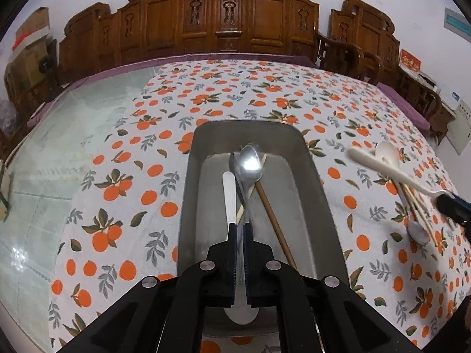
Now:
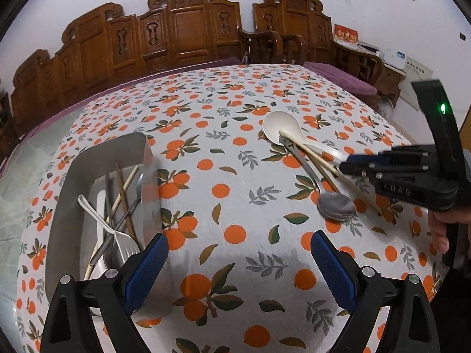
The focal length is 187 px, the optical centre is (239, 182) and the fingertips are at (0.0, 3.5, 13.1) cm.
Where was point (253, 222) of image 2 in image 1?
[373, 235]
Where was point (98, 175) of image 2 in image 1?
[213, 151]
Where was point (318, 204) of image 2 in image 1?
[408, 229]
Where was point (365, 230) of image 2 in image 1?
[428, 255]
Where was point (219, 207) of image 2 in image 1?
[351, 217]
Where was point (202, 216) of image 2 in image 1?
[340, 222]
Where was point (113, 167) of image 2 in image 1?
[236, 147]
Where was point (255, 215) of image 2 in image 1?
[374, 229]
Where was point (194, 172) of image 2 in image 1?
[326, 178]
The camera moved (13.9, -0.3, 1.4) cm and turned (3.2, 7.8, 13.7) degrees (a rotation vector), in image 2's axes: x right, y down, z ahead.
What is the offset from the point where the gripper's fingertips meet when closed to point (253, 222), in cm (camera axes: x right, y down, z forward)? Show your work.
Match in image 1: (373, 235)
Lens distortion: too large to triangulate
Depth ≈ 18.7 cm
Right of the camera = (x - centre x) × depth / focal length = (253 - 239) × 18.7 / 187 = 1.4 cm
Down from the camera = (y - centre y) × depth / focal length = (222 - 182) × 18.7 / 187 = 4.0 cm
Offset = (right, down, depth) - fingertips = (1.4, 4.0, 18.7) - (0.0, 3.5, 13.1) = (1.4, 0.5, 5.6) cm
Between the fingers? no
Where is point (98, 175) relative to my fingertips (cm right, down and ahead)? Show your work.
Match in image 1: (213, 151)
Lens distortion: too large to triangulate
Depth ≈ 21.9 cm
Right of the camera ≈ -21.0 cm
Down from the camera ≈ -1.1 cm
Offset = (right, down, depth) - fingertips = (-21.0, -1.1, 21.9) - (0.0, 3.5, 13.1) = (-21.0, -4.6, 8.8) cm
Between the fingers? no
